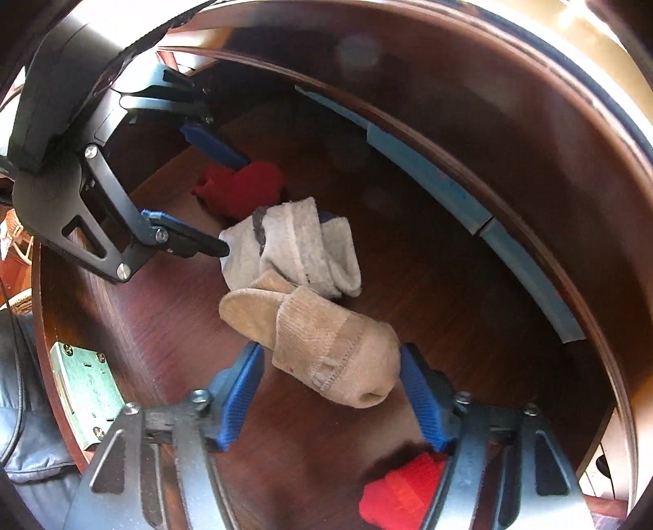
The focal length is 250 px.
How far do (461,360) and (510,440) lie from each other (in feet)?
0.250

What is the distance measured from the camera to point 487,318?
0.463 ft

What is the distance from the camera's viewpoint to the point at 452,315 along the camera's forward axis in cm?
14.2

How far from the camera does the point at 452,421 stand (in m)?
0.066

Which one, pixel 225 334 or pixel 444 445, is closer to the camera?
pixel 444 445

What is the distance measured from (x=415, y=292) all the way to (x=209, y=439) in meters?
0.132

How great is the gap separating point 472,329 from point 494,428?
89 millimetres

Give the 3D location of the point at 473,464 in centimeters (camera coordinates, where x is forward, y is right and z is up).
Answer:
(4.5, 3.9, -4.9)

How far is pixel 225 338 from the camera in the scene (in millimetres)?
139

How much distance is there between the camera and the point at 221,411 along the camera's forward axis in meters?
0.068

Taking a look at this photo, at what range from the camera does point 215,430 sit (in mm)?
60

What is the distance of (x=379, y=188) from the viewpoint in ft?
0.575

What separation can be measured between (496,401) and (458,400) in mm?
86

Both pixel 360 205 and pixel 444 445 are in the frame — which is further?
pixel 360 205

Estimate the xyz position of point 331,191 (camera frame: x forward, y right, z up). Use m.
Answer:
(0.174, 0.002, 0.065)

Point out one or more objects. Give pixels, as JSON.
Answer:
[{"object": "metal lock plate", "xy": [84, 391]}, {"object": "pale blue strip", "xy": [449, 188]}]

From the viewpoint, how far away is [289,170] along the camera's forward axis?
0.595 ft
